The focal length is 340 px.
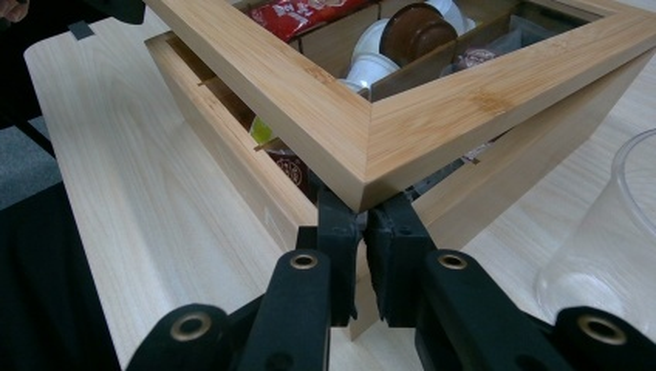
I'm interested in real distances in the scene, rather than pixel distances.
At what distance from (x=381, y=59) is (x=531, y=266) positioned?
159 mm

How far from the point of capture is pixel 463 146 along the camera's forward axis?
9.8cm

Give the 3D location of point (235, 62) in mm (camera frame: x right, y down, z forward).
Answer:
(-33, -45, 123)

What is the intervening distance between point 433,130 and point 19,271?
361 mm

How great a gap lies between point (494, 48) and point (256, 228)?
18.7 cm

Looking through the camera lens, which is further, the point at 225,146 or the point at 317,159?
the point at 225,146

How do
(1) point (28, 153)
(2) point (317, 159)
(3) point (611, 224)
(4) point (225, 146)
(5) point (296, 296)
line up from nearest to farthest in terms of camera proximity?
(5) point (296, 296)
(2) point (317, 159)
(3) point (611, 224)
(4) point (225, 146)
(1) point (28, 153)

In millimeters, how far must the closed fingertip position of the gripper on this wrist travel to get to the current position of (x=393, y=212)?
31

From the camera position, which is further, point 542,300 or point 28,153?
point 28,153

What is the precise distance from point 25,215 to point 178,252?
22.8cm

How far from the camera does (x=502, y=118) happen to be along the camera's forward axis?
106 mm

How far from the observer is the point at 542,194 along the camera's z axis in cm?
22.2

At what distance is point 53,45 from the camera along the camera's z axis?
397mm

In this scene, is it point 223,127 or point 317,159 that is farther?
point 223,127

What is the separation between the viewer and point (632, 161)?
0.128m

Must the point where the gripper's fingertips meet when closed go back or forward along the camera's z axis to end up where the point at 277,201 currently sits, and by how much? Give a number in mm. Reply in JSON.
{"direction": "forward", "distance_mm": 25}

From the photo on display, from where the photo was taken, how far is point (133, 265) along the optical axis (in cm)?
21.1

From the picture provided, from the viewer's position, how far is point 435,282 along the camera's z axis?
0.063m

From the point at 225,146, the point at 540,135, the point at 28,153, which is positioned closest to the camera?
the point at 540,135

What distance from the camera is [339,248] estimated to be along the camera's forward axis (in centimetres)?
7.5

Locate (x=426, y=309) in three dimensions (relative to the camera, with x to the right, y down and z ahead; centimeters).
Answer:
(2.0, 2.6, 6.9)

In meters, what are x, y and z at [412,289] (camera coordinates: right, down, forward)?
(0.019, 0.023, 0.075)

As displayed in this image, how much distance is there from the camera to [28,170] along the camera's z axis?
3.906 feet

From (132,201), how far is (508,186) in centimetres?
24.5

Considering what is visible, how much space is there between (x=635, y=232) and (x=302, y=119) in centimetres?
11.5

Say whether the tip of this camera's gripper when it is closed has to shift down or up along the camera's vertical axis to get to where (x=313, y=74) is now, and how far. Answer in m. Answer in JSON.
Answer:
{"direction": "up", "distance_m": 0.044}

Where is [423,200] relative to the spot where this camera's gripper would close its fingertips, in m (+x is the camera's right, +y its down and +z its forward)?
(0.028, -0.001, 0.017)
